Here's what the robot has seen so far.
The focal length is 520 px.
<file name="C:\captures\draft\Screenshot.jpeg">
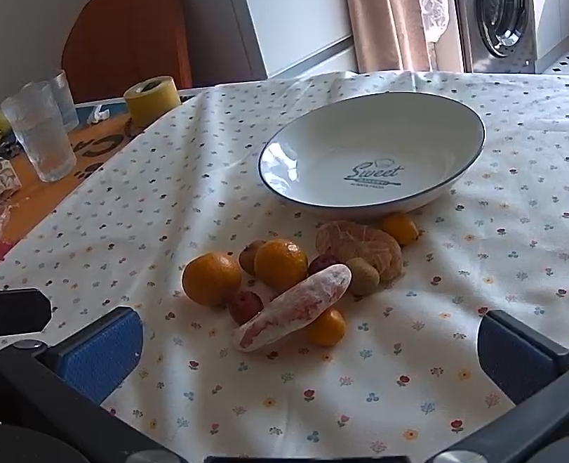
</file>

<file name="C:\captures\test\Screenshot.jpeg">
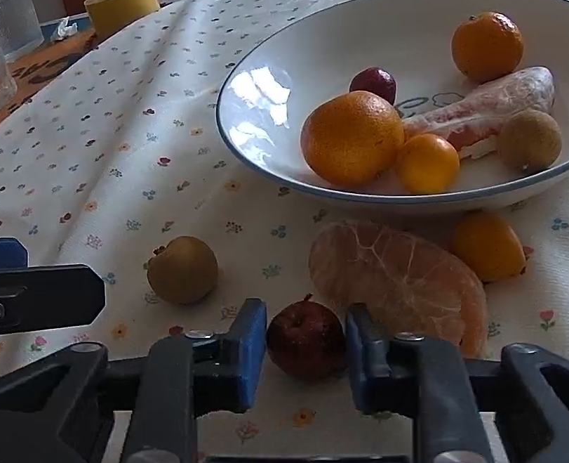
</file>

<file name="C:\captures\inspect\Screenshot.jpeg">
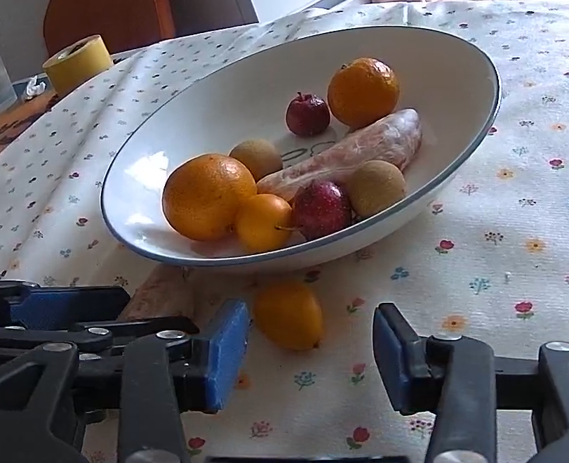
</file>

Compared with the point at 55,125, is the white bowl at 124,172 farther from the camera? No
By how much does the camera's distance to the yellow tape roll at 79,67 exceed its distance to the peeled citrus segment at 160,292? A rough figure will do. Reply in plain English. The yellow tape roll at 79,67 sits 0.33 meters further back.
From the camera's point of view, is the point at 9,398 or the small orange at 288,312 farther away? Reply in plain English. That's the small orange at 288,312.
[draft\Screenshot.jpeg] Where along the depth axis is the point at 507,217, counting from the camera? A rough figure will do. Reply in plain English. I'd say 0.39 meters.
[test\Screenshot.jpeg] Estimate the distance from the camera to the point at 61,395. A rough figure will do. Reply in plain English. The camera is 0.07 meters from the point at 61,395.
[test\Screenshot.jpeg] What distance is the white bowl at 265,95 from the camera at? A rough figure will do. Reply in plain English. Somewhere near 0.27 meters.
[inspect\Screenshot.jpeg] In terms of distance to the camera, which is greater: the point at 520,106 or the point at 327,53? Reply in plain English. The point at 327,53 is further.
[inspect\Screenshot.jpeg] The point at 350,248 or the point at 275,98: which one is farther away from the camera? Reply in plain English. The more distant is the point at 275,98.
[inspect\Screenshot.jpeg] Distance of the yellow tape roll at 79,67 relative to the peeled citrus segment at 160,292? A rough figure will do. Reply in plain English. The distance is about 0.43 meters.
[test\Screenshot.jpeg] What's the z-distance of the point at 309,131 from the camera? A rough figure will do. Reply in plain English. Roughly 0.22 meters.
